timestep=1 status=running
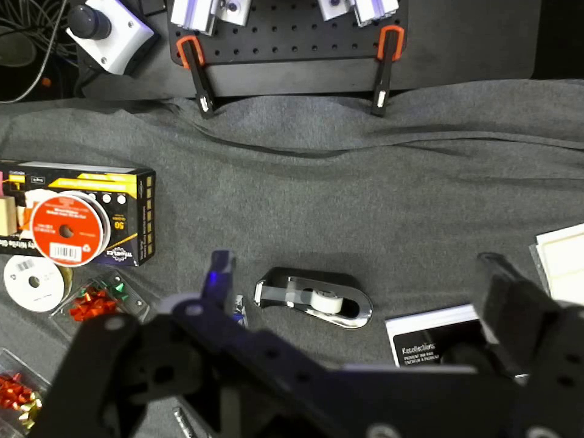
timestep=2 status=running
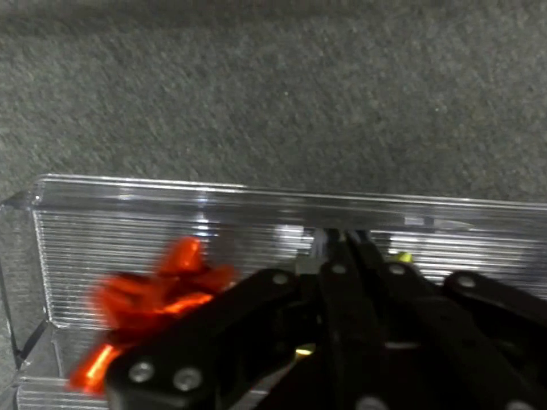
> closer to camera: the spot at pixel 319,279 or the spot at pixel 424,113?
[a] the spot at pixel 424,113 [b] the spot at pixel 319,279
b
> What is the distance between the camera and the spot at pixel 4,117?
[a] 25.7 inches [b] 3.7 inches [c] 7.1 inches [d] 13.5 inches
c
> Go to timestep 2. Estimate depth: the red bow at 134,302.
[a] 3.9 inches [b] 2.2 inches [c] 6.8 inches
c
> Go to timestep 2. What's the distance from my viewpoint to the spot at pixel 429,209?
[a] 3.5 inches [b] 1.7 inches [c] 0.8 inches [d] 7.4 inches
d
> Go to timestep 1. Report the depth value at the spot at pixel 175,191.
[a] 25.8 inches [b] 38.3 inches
a
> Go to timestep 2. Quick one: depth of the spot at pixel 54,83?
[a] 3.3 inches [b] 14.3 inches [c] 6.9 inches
c
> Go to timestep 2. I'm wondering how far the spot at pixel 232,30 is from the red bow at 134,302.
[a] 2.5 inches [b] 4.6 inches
b
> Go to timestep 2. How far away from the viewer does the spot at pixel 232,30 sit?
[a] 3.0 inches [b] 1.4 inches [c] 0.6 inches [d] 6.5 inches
d
